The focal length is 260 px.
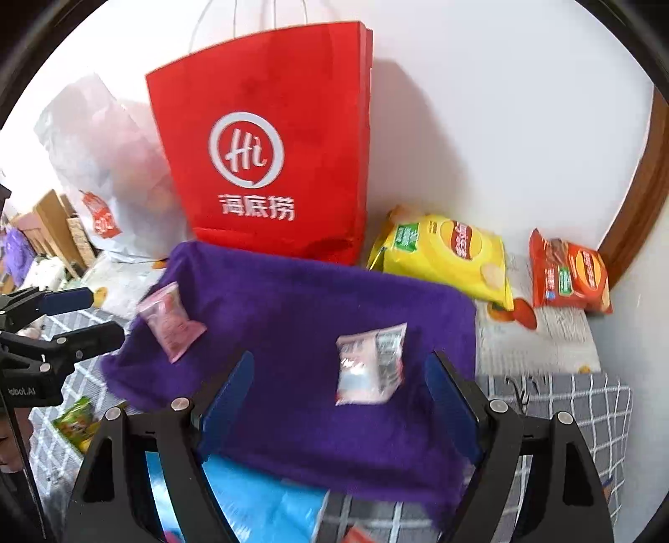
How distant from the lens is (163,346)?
0.227 m

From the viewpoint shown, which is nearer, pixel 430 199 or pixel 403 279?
pixel 403 279

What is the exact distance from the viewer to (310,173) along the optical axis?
22.2 centimetres

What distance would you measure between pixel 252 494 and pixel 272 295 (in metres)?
0.212

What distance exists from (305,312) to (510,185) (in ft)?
1.081

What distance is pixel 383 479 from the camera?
15.1 cm

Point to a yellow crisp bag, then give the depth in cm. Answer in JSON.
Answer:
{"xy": [448, 255], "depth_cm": 28.7}

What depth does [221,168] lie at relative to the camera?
234 mm

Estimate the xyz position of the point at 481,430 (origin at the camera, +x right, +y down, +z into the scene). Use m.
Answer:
(0.042, 0.044, 0.059)

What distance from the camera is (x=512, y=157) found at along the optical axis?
260 millimetres

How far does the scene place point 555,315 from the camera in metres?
0.277

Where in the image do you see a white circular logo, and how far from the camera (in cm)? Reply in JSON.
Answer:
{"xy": [268, 167], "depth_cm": 22.5}

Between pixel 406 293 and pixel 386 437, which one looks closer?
pixel 386 437

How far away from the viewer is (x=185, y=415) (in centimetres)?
6.2

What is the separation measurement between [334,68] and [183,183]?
0.729ft

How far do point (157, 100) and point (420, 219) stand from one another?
348 mm

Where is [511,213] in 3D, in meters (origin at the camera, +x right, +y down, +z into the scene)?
(0.263, -0.108, 0.319)

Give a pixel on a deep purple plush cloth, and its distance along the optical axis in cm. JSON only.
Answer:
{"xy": [301, 334], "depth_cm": 25.8}

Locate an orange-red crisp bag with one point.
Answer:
[569,276]

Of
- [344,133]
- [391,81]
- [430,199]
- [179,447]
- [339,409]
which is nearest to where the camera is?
[179,447]

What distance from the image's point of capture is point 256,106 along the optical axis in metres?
0.177
